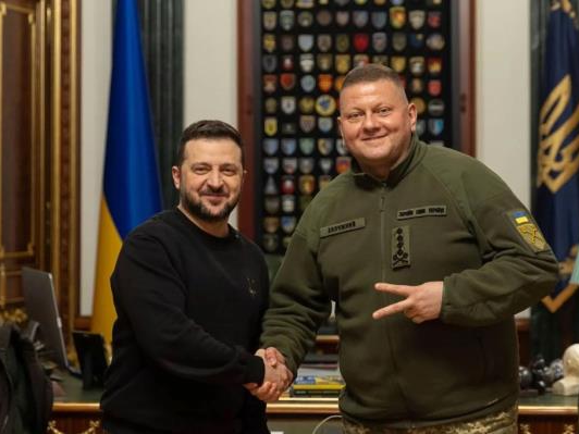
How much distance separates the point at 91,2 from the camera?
5.10 meters

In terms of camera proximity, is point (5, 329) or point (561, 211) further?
point (561, 211)

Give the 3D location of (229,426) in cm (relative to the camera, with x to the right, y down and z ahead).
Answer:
(-14, 49, 259)

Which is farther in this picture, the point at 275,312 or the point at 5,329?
the point at 5,329

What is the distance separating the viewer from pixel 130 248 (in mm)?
2541

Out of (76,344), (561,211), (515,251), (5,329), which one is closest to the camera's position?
(515,251)

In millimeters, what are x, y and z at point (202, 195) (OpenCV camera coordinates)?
(-201, -51, 2580)

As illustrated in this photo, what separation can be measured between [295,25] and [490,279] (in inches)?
119

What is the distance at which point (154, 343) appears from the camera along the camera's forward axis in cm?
245

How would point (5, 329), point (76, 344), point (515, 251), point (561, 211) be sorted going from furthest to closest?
point (561, 211) > point (76, 344) > point (5, 329) > point (515, 251)

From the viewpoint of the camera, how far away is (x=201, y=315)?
2.54 m

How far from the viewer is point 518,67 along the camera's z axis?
5020 mm

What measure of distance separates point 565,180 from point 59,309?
235cm

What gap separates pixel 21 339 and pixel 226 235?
0.97 metres

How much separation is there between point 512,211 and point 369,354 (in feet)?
1.48

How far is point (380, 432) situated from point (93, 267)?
290 cm

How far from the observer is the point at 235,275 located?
2.61 metres

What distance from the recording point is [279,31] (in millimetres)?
5176

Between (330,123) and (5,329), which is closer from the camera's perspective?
(5,329)

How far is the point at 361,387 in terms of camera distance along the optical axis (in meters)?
2.52

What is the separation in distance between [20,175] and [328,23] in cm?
157

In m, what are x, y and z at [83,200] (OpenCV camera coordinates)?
(-0.96, -0.08, 5.14)

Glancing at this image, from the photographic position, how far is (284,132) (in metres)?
5.22
